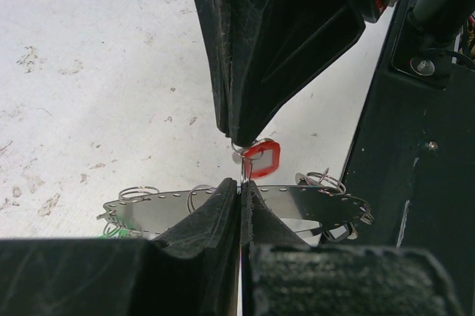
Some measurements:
- how much to nudge the hand left or right for the red tag located at x=260, y=156
Report lengths in cm.
= right by 1.0
- Looking down the gripper's axis, how far ahead of the tips is the red tag located at x=260, y=156? Report lengths in cm. Leave out the unit.
= 2.0
